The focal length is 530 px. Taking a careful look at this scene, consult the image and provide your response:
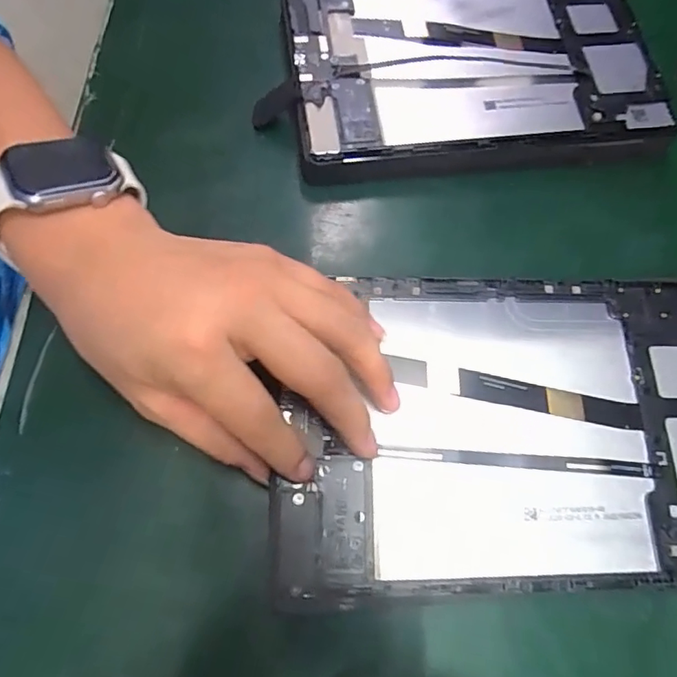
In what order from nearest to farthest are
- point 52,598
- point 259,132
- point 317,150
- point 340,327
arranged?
point 340,327 → point 52,598 → point 317,150 → point 259,132

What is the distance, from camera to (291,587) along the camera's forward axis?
239mm

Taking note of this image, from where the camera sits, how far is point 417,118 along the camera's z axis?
13.40 inches

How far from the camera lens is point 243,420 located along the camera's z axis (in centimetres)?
21.3

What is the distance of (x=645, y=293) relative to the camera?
28.1 cm

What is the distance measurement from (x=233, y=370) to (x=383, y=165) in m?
0.169

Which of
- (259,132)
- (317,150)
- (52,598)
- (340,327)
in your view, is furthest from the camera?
(259,132)

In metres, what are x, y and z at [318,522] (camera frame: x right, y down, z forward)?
(-0.008, 0.081, 0.245)

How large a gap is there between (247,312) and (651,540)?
0.213m

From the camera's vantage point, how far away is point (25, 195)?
22.8cm

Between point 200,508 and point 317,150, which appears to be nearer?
point 200,508

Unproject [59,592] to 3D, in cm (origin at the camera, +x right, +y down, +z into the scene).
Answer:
(-12.4, 11.3, 25.4)

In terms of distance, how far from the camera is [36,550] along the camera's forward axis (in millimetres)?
260

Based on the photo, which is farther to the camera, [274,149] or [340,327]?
[274,149]

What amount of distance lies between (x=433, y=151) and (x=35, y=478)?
272 mm

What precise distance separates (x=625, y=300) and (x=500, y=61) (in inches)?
6.61

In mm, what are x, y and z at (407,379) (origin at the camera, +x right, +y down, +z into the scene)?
(35, 19, 267)

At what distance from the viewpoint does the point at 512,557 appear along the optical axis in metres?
0.245

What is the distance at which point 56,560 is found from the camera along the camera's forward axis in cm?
25.9

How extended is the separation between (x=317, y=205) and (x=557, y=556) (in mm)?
235

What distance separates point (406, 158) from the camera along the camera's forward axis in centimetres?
30.7

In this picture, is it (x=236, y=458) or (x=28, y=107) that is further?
(x=28, y=107)

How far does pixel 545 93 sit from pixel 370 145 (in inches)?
5.05
